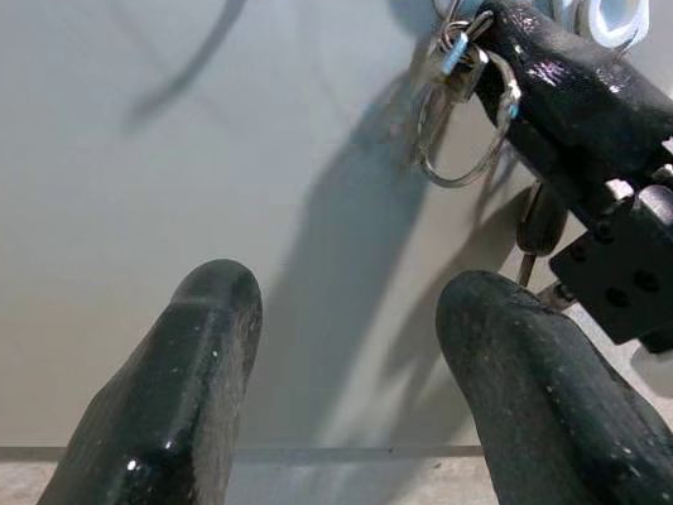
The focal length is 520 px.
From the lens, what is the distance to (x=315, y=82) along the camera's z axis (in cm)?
16.6

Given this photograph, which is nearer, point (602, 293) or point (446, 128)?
point (602, 293)

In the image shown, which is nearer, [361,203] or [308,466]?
[361,203]

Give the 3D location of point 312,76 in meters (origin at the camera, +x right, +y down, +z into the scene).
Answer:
(-0.008, -0.057, 0.165)

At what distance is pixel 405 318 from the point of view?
0.218m

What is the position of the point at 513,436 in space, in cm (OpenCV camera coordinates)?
(2.5, 2.6, 7.4)

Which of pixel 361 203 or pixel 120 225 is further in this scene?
pixel 361 203

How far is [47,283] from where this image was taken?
152 millimetres

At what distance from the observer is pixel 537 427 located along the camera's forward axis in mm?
67

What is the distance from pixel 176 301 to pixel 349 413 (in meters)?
0.162

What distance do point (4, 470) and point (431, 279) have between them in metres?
0.174

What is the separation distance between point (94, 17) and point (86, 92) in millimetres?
20

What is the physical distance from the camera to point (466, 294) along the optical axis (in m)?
0.094

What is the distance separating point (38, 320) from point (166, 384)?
0.390ft

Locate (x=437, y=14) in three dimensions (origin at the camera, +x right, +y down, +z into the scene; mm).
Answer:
(35, -81, 173)

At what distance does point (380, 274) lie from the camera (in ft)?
0.668

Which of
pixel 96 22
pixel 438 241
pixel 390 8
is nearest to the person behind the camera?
pixel 96 22

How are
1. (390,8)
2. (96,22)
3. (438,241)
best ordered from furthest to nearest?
(438,241) → (390,8) → (96,22)

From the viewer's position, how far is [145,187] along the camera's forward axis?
0.155m

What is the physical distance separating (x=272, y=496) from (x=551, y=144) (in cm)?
18.5

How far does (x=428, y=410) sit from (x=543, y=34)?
0.173m

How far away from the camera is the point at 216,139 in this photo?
0.159 meters

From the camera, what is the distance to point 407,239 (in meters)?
0.203
